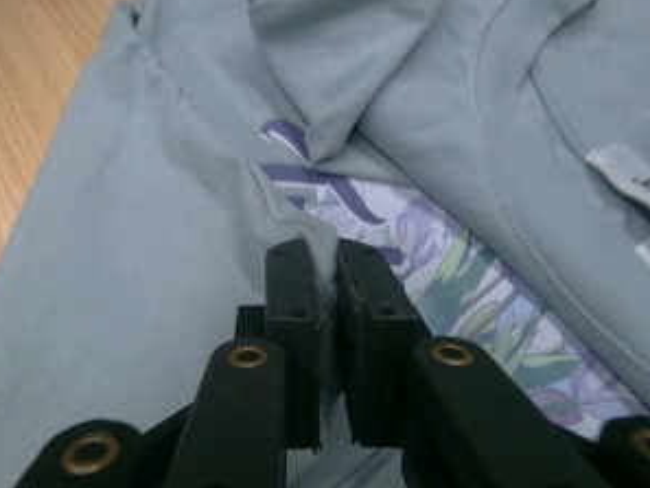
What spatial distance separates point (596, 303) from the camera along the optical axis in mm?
122

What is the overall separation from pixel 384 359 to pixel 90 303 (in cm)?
6.4

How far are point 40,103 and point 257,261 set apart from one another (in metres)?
0.10

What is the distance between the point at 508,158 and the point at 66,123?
0.12 m

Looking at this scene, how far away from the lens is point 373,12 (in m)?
0.13

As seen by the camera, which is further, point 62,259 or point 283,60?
point 283,60

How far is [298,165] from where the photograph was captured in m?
0.14

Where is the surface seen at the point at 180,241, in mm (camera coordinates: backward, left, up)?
(-110, 34, 1)

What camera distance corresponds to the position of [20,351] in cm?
9.1

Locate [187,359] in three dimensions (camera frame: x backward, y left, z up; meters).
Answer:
(-0.094, 0.028, -0.023)

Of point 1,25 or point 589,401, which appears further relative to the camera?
point 1,25

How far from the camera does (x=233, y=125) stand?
0.465 ft

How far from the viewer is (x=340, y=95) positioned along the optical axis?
13.3 cm

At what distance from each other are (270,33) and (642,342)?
0.12 m

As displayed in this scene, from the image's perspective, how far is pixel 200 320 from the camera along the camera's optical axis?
9.7 centimetres

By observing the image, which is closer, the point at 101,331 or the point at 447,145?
the point at 101,331

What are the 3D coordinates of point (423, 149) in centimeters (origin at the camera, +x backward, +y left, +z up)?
(-13.2, -2.6, 2.5)

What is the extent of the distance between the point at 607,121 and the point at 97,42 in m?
0.16

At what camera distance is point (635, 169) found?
138 mm

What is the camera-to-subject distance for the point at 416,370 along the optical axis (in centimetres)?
6.9

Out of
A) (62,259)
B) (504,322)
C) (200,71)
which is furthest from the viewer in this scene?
(200,71)

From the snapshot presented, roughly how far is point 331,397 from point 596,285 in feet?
0.24

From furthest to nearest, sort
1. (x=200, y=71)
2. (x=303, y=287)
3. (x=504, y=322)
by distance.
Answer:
(x=200, y=71), (x=504, y=322), (x=303, y=287)
